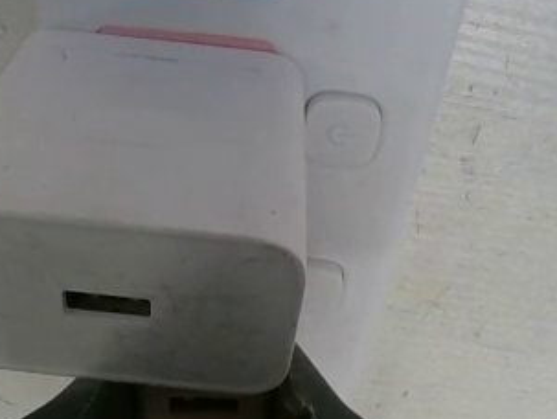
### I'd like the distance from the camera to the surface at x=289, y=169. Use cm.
About 10.5 centimetres

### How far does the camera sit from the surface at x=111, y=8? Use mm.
About 131 millimetres

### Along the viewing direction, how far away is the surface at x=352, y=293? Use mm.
About 173 millimetres

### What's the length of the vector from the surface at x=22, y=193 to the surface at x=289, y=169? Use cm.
About 3.7 centimetres

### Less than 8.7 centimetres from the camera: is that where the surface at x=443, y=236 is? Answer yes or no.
No

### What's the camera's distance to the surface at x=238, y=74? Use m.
About 0.124 metres

